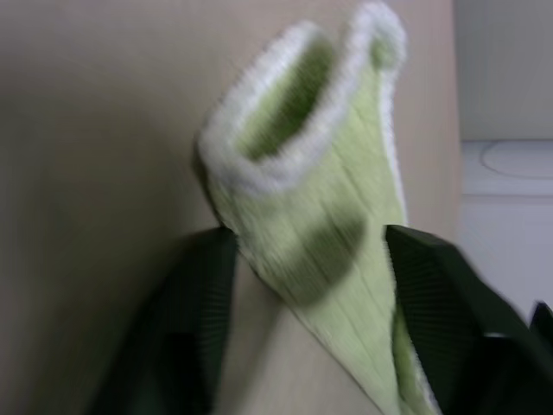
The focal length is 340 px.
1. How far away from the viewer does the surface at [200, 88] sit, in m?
0.081 meters
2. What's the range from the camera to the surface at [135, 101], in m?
0.070 meters
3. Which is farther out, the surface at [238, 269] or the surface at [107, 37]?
the surface at [238, 269]
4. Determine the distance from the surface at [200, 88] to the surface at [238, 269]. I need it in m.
0.048 meters
